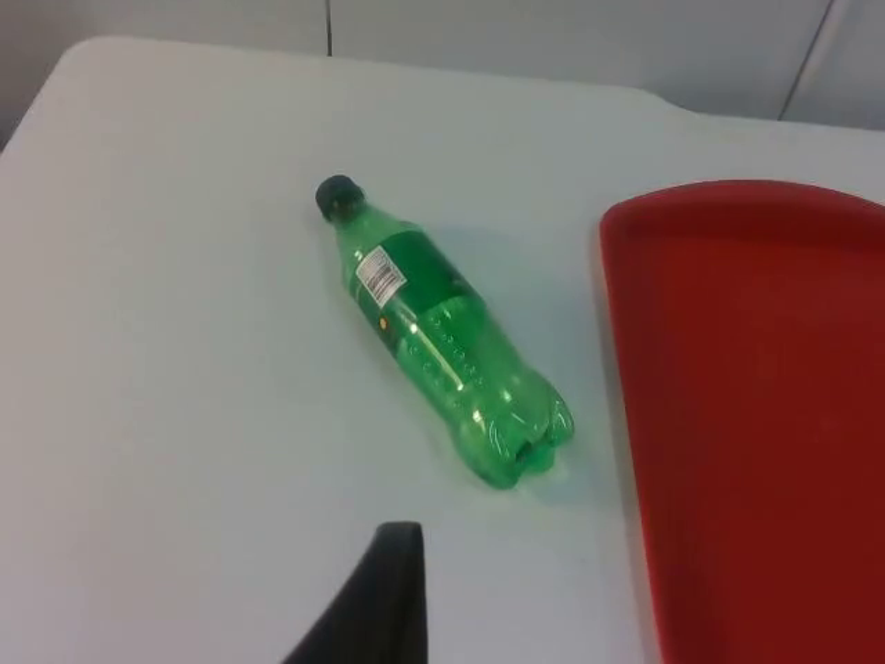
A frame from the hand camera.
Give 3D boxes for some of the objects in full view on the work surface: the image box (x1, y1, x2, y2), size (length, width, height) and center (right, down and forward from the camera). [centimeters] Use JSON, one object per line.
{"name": "green plastic bottle", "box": [315, 176, 574, 488], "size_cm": [23.4, 5.3, 5.9], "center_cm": [-1.6, -0.9, 50.2]}

